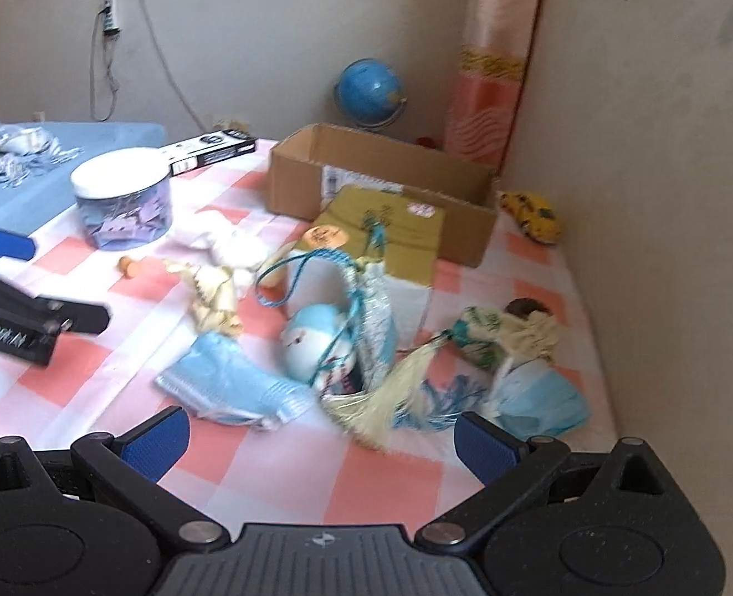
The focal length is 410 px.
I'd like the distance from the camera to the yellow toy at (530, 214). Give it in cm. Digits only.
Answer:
49.0
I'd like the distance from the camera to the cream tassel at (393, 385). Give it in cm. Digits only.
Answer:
24.5
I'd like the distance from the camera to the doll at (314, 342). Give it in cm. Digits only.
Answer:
23.0
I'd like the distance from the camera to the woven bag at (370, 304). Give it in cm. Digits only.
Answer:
23.2
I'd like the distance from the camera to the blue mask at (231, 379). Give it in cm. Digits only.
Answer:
20.4
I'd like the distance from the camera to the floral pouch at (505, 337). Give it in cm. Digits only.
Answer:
29.0
